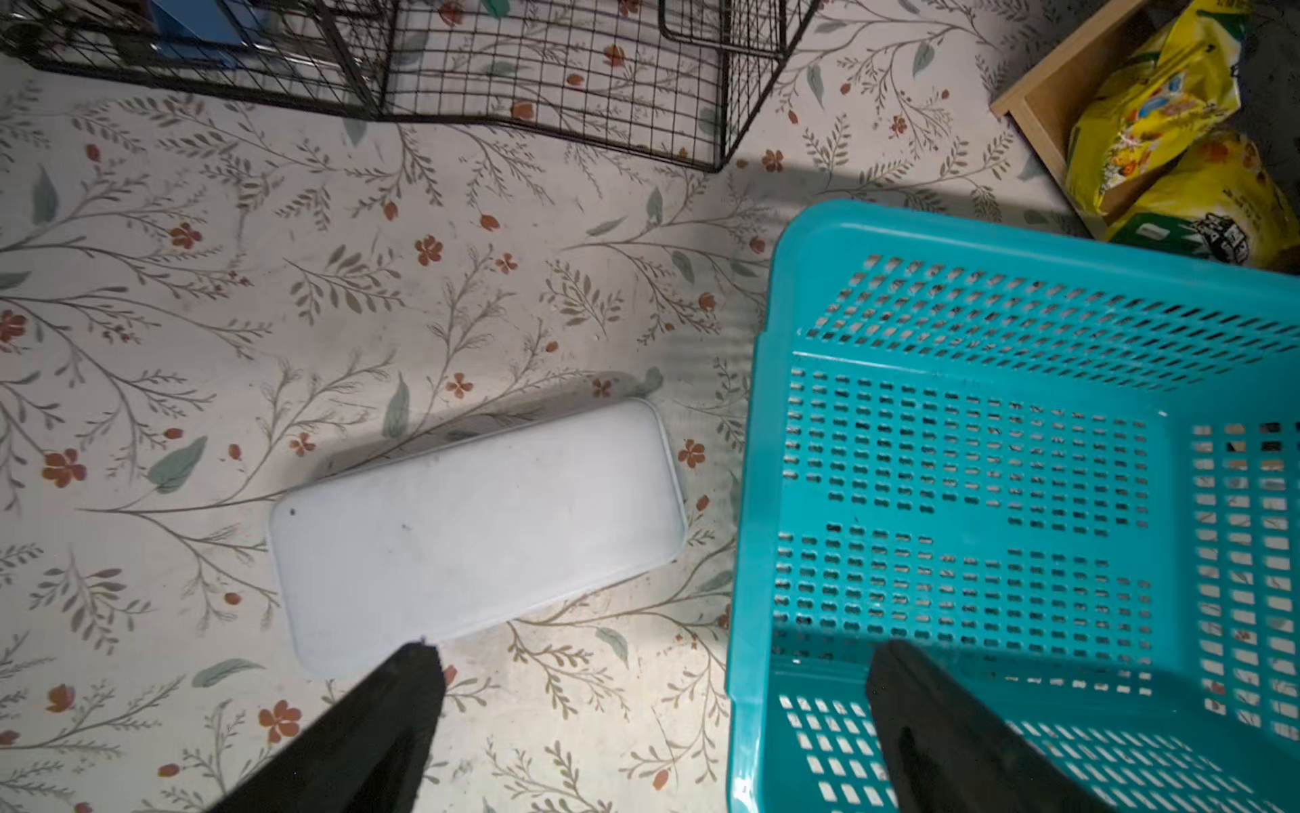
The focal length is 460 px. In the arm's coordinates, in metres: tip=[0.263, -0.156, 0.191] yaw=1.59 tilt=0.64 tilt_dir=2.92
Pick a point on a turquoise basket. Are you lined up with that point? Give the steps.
Turquoise basket: pixel (1022, 455)
Where the gripper would land if lowered vertically: (600, 553)
Gap right in the image ~ 0.273 m
Gap up in the image ~ 0.049 m
Image right, in the arm's axes = (cos(yaw), sin(yaw)) = (cos(1.59), sin(1.59)) = (-0.019, 1.000)
Image up, in the arm's axes = (-sin(yaw), cos(yaw)) = (-1.000, -0.019)
Move = gap right * image right + gap up * image up = 0.273 * (-0.019, 1.000) + 0.049 * (-1.000, -0.019) = (-0.054, 0.272) m
New position = tip + move = (0.263, -0.156) + (-0.054, 0.272) = (0.209, 0.116) m
Distance to move = sqrt((-0.054)**2 + 0.272**2) = 0.277 m
Lined up (within 0.02 m)? 0.277 >= 0.02, so no
